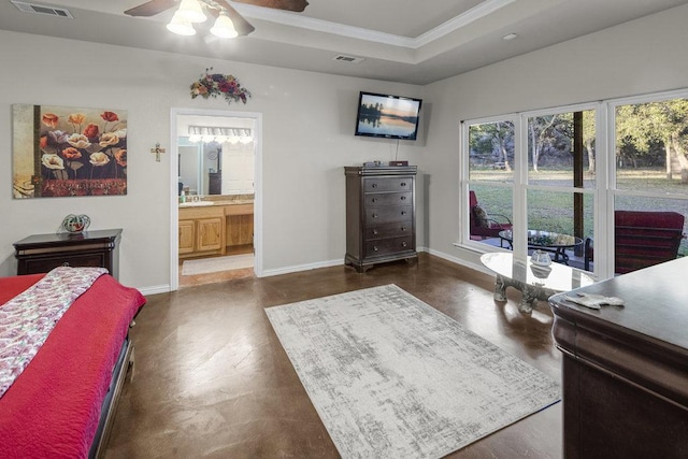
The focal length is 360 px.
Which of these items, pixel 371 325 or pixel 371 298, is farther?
pixel 371 298

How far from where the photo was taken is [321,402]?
218 cm

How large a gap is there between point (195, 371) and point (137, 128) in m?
2.82

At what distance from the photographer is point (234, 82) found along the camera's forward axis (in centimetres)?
436

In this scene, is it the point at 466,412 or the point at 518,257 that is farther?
the point at 518,257

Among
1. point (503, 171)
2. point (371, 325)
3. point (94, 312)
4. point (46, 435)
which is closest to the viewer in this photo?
point (46, 435)

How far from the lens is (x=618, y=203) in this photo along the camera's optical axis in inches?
138

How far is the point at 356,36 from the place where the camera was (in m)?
4.10

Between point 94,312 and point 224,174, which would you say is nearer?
point 94,312

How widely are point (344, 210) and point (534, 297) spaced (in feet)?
9.07

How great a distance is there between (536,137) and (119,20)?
4447 mm

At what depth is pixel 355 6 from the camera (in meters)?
3.54

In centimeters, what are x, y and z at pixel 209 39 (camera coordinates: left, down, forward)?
(137, -194, 366)

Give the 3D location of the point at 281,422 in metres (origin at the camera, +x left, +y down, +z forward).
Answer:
(0.35, 1.09, 2.03)

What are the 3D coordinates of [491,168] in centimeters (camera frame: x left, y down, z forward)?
(-199, -83, 486)

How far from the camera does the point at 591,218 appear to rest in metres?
3.73

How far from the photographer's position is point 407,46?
175 inches

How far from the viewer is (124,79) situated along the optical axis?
3861 millimetres

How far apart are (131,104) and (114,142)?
45cm

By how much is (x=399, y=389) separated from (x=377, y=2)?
3.42 metres

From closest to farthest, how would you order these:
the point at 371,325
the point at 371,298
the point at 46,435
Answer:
the point at 46,435, the point at 371,325, the point at 371,298

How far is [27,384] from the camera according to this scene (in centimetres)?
119

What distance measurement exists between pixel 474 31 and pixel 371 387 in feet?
11.6
